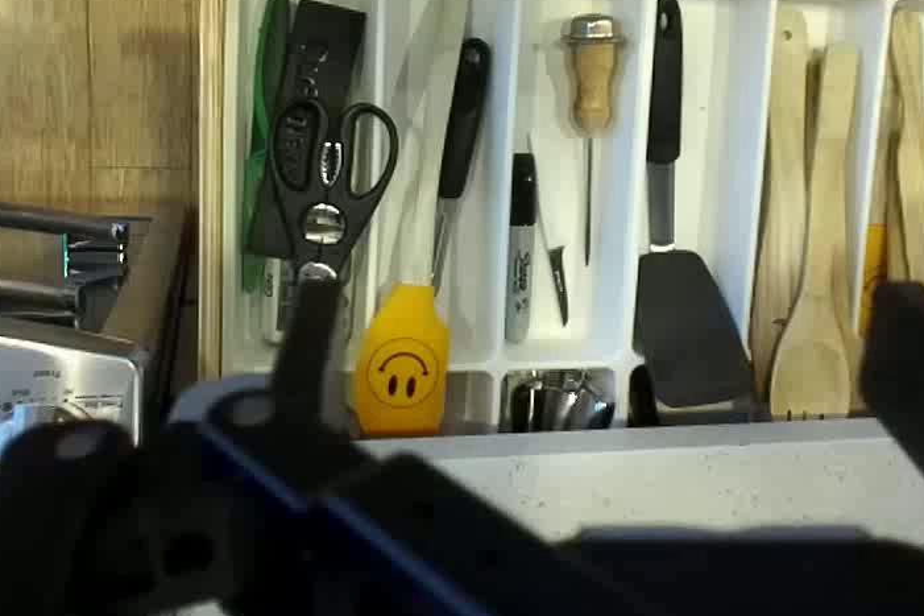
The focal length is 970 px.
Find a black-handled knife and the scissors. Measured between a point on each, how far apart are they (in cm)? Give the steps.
Black-handled knife: at (473, 52), depth ≈ 66.0 cm
Scissors: at (327, 210), depth ≈ 63.4 cm
Gap in the image plane ≈ 14.6 cm
Depth gap = 66.0 − 63.4 = 2.6 cm
Total distance = √(gap in the image plane² + depth gap²) = √(14.6² + 2.6²) = 14.8 cm
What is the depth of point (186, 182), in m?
1.428
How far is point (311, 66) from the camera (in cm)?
63.9
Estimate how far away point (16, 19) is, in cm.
135.7
